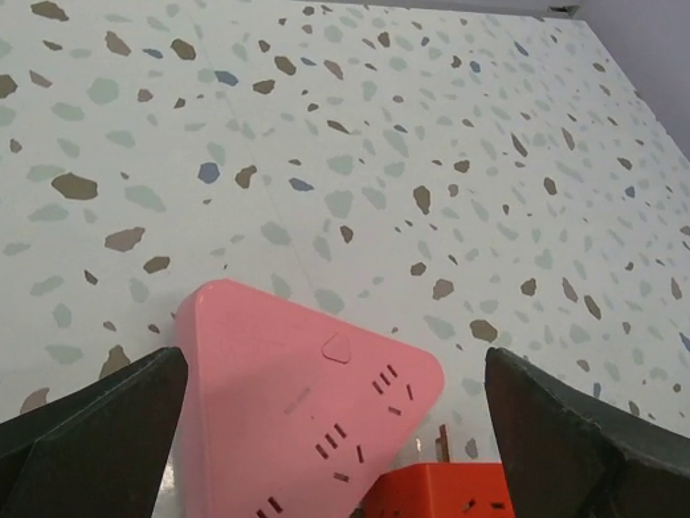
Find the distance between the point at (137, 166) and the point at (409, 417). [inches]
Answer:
My estimate is 7.9 inches.
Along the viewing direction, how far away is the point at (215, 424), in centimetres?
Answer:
Depth: 20.1 centimetres.
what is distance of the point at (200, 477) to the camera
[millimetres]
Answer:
Roughly 196 millimetres from the viewpoint.
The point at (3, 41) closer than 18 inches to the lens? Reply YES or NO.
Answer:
YES
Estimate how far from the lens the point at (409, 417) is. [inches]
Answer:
Close to 9.8 inches.
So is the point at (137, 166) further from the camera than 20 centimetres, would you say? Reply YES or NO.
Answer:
YES
